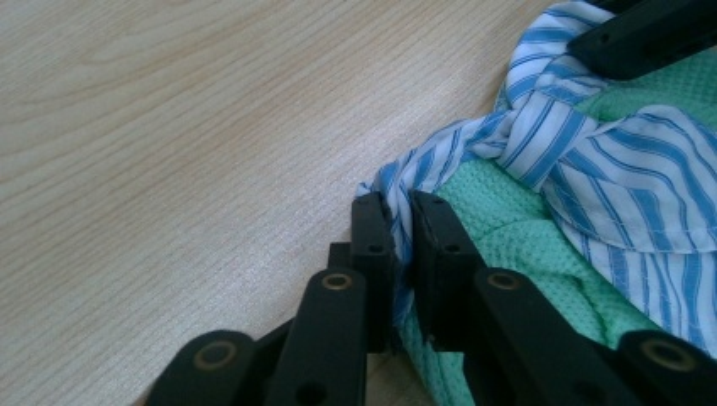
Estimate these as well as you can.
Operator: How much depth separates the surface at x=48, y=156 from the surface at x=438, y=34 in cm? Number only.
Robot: 2.1
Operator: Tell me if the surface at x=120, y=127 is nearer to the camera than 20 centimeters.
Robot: Yes
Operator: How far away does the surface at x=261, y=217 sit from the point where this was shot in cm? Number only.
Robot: 10.9
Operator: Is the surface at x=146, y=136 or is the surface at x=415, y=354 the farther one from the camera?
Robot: surface at x=146, y=136
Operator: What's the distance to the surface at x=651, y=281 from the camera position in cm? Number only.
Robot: 9.8
